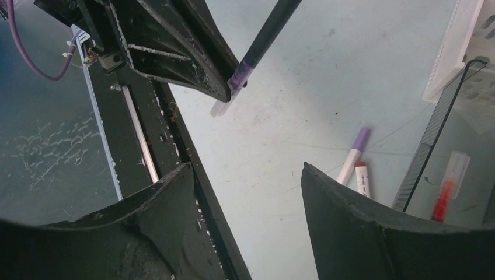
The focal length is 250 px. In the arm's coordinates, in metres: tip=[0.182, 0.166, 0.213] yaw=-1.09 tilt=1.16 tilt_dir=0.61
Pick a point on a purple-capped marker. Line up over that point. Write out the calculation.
Purple-capped marker: pixel (363, 136)
Spot straight below the gripper: (291, 188)
Gap right in the image ≈ 0.095 m
Gap up in the image ≈ 0.063 m
Image right, in the arm's axes = (cos(yaw), sin(yaw)) = (cos(-1.09), sin(-1.09)) = (0.462, -0.887)
Image up, in the arm's axes = (-sin(yaw), cos(yaw)) = (0.887, 0.462)
Move = gap right × image right + gap up × image up = 0.095 × (0.462, -0.887) + 0.063 × (0.887, 0.462) = (0.100, -0.055) m
New position = tip + move = (0.182, 0.166) + (0.100, -0.055) = (0.282, 0.111) m
Length of the move = √(0.100² + (-0.055)²) = 0.114 m
Lined up to begin with (within 0.02 m)? 0.114 ≥ 0.02, so no
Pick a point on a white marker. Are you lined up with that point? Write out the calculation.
White marker: pixel (361, 169)
Spot straight below the gripper: (291, 188)
Gap right in the image ≈ 0.088 m
Gap up in the image ≈ 0.022 m
Image right, in the arm's axes = (cos(yaw), sin(yaw)) = (cos(-1.09), sin(-1.09)) = (0.462, -0.887)
Image up, in the arm's axes = (-sin(yaw), cos(yaw)) = (0.887, 0.462)
Move = gap right × image right + gap up × image up = 0.088 × (0.462, -0.887) + 0.022 × (0.887, 0.462) = (0.060, -0.068) m
New position = tip + move = (0.182, 0.166) + (0.060, -0.068) = (0.242, 0.098) m
Length of the move = √(0.060² + (-0.068)²) = 0.091 m
Lined up (within 0.02 m)? 0.091 ≥ 0.02, so no
